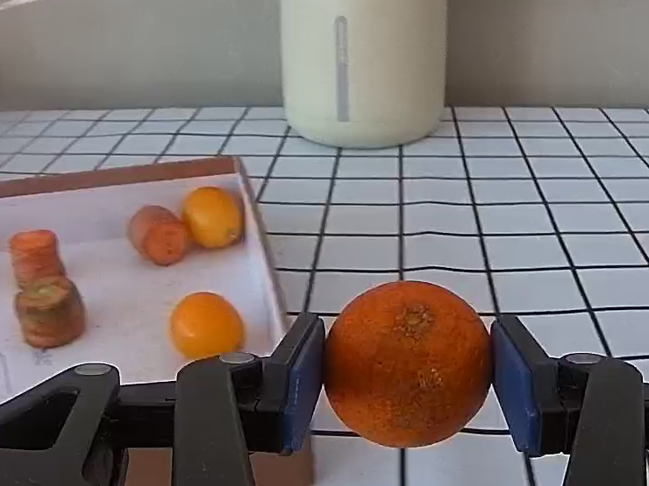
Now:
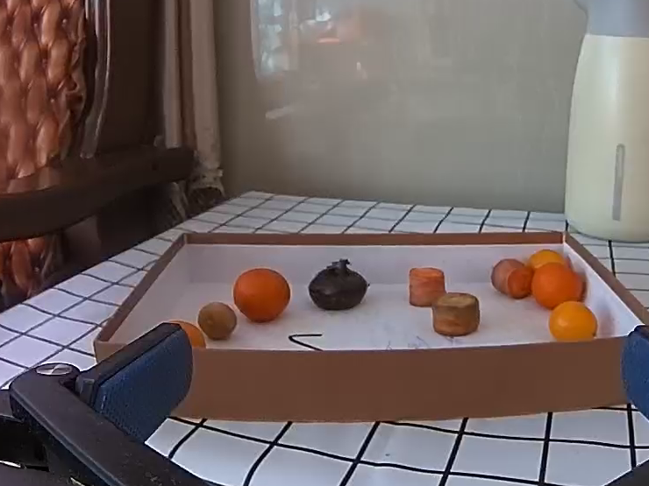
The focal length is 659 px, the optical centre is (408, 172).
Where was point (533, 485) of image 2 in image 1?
out of view
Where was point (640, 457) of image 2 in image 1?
out of view
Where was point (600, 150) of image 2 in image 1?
[315, 25]
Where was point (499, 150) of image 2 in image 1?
[211, 30]
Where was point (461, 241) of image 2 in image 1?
[88, 183]
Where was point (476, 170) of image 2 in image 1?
[185, 58]
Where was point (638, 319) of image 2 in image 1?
[283, 343]
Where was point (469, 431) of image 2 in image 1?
out of view
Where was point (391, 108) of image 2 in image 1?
out of view
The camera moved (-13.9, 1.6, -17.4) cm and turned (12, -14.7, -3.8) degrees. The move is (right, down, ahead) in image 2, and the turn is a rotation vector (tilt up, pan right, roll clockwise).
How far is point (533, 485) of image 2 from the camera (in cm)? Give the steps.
Same point in image 1: out of view, so can't triangulate
Depth by eye ≈ 29.2 cm
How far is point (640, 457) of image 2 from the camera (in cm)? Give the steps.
Same point in image 1: out of view, so can't triangulate
Depth by eye ≈ 31.0 cm
